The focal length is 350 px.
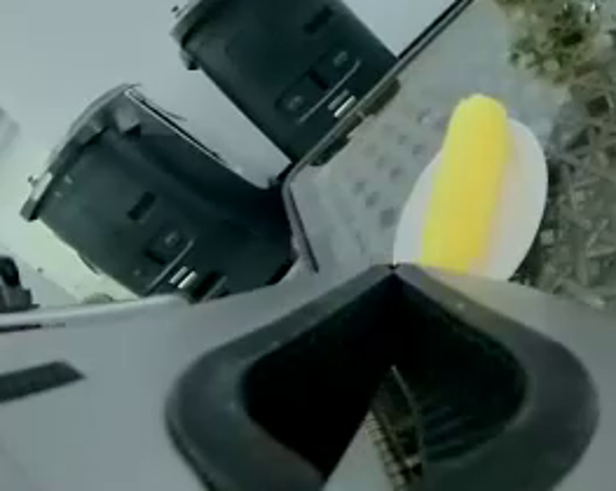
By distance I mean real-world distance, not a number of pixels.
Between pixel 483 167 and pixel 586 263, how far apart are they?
9.8 centimetres

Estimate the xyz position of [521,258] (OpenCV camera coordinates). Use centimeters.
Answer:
(13.2, 1.7, 20.7)

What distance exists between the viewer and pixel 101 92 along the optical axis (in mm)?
1682

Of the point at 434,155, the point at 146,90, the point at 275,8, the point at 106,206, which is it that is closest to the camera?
the point at 434,155

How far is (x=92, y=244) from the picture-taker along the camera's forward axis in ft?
4.378

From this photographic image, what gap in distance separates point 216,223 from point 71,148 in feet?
1.834

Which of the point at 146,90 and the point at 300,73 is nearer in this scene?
the point at 300,73

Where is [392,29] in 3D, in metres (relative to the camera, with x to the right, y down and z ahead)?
(0.459, -1.239, 1.749)

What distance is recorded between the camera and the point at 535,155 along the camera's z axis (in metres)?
0.221

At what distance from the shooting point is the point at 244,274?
4.804 feet

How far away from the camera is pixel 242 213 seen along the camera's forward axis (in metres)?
1.431

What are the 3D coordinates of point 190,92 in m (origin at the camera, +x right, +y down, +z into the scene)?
(-0.638, -0.742, 1.737)

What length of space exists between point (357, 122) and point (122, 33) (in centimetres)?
163.8

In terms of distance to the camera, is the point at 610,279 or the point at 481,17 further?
the point at 481,17

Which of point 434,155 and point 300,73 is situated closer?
point 434,155

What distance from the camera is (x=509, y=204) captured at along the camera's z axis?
225 millimetres

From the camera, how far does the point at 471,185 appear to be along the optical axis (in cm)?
23.2

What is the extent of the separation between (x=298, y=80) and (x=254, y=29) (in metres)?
0.235

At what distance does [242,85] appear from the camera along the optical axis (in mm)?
1161

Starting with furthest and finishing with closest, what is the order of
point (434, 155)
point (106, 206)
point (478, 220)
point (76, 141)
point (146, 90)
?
point (146, 90) > point (106, 206) > point (76, 141) > point (434, 155) > point (478, 220)

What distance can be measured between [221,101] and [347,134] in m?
1.515

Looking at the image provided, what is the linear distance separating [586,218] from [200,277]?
137.0 cm

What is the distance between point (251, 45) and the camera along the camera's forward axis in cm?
107.1
